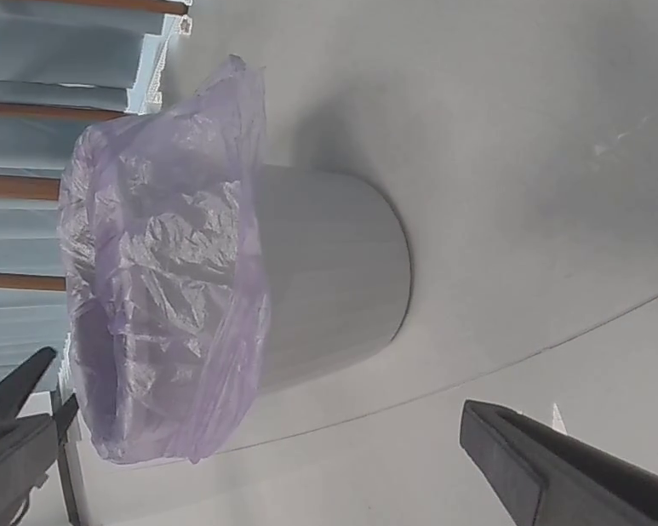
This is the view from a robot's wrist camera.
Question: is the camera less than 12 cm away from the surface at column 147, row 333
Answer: no

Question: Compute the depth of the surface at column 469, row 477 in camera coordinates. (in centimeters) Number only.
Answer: 34.3

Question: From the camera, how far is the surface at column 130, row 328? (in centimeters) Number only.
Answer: 20.0

